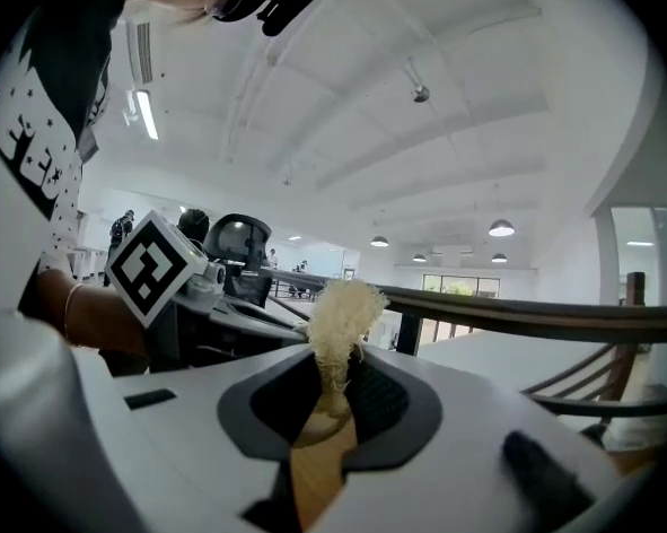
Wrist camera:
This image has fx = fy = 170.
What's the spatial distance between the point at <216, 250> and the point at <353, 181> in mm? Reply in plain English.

A straight line from the point at <216, 250> to the point at <353, 181> would be 4584 millimetres long.

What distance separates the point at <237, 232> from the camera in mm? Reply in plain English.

The point at <237, 232> lies at roughly 598 millimetres from the camera.

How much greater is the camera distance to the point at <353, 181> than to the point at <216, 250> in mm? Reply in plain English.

The camera's distance to the point at <353, 181> is greater than its distance to the point at <216, 250> by 3842 millimetres.

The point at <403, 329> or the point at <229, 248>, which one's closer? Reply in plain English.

Between the point at <229, 248> and the point at <403, 329>, the lens is nearest to the point at <403, 329>.

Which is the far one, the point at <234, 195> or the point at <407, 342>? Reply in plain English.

Of the point at <234, 195> and the point at <407, 342>, the more distant from the viewpoint is the point at <234, 195>.

